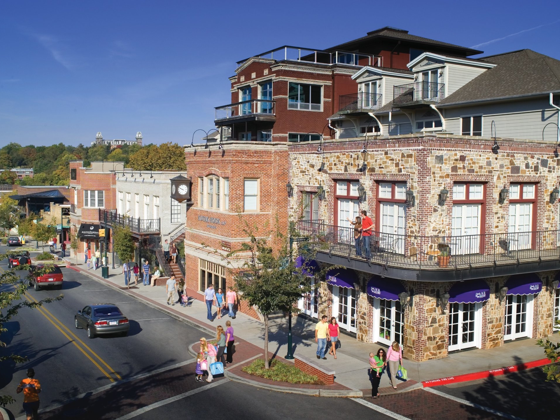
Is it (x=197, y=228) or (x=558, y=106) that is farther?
(x=197, y=228)

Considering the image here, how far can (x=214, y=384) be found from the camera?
57.7ft

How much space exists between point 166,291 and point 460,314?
19.5 m

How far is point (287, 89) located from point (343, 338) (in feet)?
58.9

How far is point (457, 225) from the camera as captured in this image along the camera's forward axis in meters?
20.4

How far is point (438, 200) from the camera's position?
64.1 feet

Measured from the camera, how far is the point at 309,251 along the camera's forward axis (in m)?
19.7

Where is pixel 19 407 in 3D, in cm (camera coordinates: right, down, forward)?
(-758, 577, 1579)

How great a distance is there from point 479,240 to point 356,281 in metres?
4.85

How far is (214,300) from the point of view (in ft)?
91.5

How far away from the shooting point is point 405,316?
64.7ft

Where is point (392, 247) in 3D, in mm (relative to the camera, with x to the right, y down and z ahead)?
(4153, 1390, 20555)

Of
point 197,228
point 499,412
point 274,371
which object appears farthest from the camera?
point 197,228

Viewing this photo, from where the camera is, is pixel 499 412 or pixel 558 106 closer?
pixel 499 412

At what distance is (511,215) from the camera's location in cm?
2189

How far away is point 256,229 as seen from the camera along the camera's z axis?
88.1 feet

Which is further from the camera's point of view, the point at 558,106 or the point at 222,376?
the point at 558,106

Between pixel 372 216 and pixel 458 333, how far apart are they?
5.32m

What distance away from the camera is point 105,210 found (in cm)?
4817

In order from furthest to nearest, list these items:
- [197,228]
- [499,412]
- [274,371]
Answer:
[197,228] > [274,371] > [499,412]

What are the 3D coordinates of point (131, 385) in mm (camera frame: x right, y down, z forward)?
(-4702, 5570, 17291)

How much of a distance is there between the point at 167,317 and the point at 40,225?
39.1 m

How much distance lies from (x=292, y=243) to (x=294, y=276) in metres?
5.62
